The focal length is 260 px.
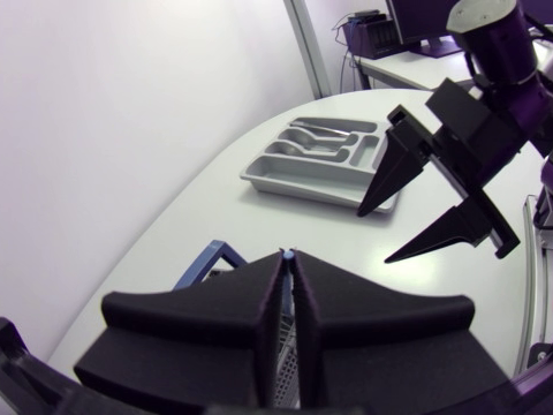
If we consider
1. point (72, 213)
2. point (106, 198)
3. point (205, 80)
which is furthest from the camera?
point (205, 80)

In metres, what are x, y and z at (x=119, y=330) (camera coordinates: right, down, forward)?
(-0.032, 0.025, 0.042)

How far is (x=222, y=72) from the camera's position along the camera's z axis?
82.7cm

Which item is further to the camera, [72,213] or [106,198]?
[106,198]

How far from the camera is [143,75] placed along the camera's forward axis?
60.1cm

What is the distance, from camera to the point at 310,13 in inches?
42.39

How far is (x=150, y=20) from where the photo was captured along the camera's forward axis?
1.811 ft

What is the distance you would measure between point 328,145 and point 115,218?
619 millimetres

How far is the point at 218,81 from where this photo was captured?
0.822 meters

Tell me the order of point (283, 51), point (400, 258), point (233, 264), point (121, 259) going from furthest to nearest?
point (283, 51) > point (121, 259) > point (233, 264) > point (400, 258)

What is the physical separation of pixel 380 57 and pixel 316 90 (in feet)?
1.700

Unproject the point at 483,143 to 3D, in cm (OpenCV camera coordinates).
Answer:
(12.8, -3.7, 12.1)

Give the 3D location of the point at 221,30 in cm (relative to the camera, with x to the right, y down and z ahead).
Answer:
(-20.5, -62.9, 76.8)

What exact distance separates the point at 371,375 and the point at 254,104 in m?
1.052

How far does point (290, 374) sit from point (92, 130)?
0.674 m

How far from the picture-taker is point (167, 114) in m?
0.702

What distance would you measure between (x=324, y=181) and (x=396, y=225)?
203 millimetres

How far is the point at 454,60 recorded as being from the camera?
2.877ft

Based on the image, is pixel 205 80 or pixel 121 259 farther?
pixel 205 80

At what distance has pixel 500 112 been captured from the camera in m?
0.128

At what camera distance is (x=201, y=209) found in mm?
675

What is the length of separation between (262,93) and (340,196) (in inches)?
28.43

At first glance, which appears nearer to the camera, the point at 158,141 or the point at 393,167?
the point at 393,167
